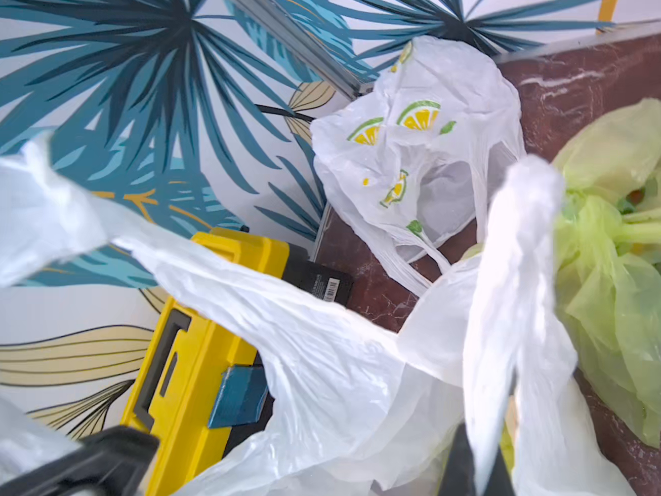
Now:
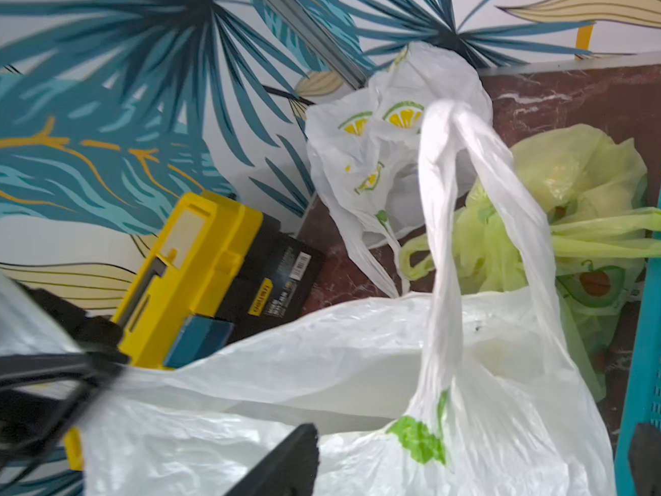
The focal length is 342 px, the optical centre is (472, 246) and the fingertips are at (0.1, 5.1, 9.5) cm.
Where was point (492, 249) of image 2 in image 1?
[592, 246]
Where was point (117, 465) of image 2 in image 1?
out of view
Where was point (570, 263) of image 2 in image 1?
out of view
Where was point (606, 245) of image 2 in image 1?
out of view
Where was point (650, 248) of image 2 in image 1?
out of view
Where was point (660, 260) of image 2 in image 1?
out of view
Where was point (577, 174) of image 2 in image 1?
out of view
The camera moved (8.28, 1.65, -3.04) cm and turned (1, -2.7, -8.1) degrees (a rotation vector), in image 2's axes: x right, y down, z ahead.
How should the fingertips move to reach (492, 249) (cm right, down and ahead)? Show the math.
Match in image 1: (592, 246)
Lens distortion: small
Corrected for the turn = (592, 246) rotated by (-1, 2.7, 8.1) degrees = (609, 270)
Shift in x = 609 − 492 = 117 px
Pixels from centre = 609 − 472 = 137 px
Depth = (focal length × move right − pixels from centre × move ahead) / shift = (342 × 8.28 − 137 × (-3.04)) / 117 = (2831.76 − (-416.48)) / 117 = 3248.24 / 117 = 27.8 cm
Right of the camera = (x − centre x) × depth / focal length = (492 − 472) × 27.8 / 342 = 1.6 cm
Down from the camera = (y − centre y) × depth / focal length = (249 − 246) × 27.8 / 342 = 0.2 cm
From the fingertips = (right, down, depth) − fingertips = (1.6, 0.2, 27.8) − (0.1, 5.1, 9.5) = (1.5, -4.9, 18.3) cm
If I closed now, would that point be between the fingertips? no
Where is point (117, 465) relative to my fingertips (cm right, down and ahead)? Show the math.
Match in image 1: out of view, so can't triangulate
Depth by eye ≈ 17.4 cm
Right of the camera ≈ -18.1 cm
Down from the camera ≈ 10.4 cm
From the fingertips = (right, down, depth) − fingertips = (-18.1, 10.4, 17.4) − (0.1, 5.1, 9.5) = (-18.2, 5.3, 7.9) cm
If I closed now, would that point be between the fingertips? no
